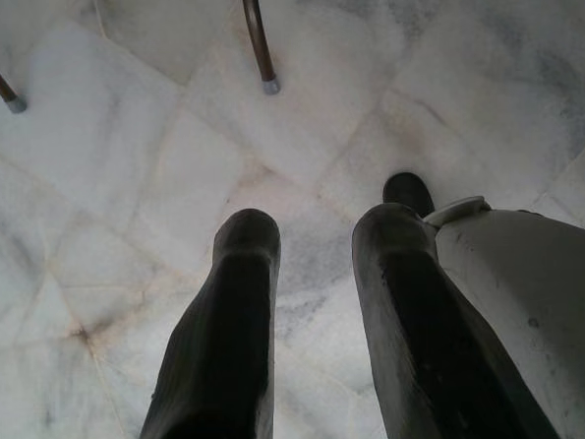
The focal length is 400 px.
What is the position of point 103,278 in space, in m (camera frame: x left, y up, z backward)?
(0.326, -0.101, -0.690)

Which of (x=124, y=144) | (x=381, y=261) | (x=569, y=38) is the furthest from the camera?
(x=124, y=144)

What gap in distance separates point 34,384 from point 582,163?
991mm

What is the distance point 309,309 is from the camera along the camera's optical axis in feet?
2.11

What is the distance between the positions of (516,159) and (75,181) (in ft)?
2.27

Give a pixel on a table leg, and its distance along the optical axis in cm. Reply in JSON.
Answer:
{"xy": [257, 35], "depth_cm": 51.9}

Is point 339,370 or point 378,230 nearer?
point 378,230

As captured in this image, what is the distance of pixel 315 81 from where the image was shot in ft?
1.92

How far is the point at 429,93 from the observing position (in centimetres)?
58.2

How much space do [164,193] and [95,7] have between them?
1.031ft

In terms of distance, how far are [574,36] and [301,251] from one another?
0.48m

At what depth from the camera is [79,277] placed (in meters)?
0.70

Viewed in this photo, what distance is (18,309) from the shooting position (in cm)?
73.2

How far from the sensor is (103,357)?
0.72m

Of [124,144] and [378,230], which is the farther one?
[124,144]

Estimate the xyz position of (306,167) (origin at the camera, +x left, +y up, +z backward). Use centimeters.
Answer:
(-2.1, 7.8, -60.7)

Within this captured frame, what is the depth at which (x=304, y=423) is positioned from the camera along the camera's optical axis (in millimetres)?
678

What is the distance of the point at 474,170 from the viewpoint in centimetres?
57.2
